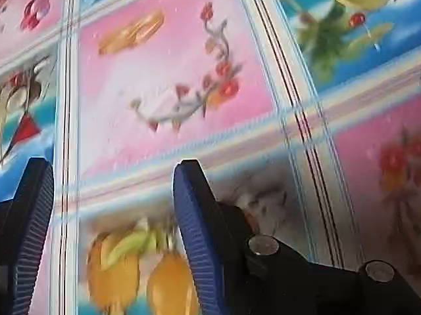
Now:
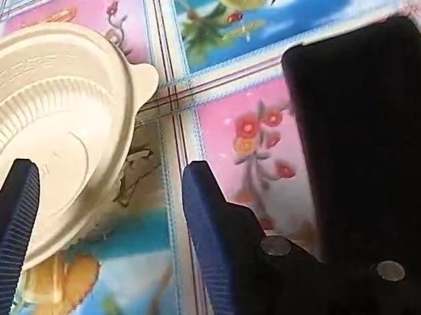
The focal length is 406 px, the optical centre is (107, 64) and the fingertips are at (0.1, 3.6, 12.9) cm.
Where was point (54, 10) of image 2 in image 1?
[135, 15]
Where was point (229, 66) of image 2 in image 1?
[362, 83]
